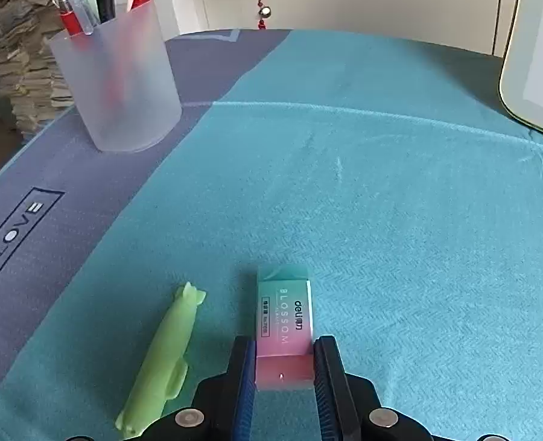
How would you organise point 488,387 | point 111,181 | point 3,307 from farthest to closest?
point 111,181 → point 3,307 → point 488,387

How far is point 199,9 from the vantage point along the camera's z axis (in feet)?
2.079

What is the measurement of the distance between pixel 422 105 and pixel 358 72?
72mm

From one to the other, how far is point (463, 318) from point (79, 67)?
250 millimetres

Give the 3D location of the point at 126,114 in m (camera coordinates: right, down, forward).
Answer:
(-0.096, -0.071, 0.228)

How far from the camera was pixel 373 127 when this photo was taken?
225 millimetres

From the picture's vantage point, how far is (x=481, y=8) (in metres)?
0.426

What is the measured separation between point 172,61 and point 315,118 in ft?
0.707

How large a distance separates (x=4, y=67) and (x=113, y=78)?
1.429 meters

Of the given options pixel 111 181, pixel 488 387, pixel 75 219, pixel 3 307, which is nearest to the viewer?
pixel 488 387

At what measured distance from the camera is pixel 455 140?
8.18 inches

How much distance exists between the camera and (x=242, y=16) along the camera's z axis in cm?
62.0

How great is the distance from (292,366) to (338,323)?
0.103 feet

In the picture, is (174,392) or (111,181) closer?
(174,392)

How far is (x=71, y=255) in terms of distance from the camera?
0.184 m

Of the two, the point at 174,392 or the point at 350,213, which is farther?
the point at 350,213

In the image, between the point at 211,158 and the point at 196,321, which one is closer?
the point at 196,321

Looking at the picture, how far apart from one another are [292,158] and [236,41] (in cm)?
24.3

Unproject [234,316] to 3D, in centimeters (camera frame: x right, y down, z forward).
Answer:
(-1.5, 3.8, 14.6)

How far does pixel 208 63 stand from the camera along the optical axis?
34.3 centimetres

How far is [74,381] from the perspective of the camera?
13.1 cm

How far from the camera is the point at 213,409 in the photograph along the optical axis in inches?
3.33

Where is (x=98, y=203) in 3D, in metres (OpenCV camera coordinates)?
(-0.106, -0.012, 0.212)
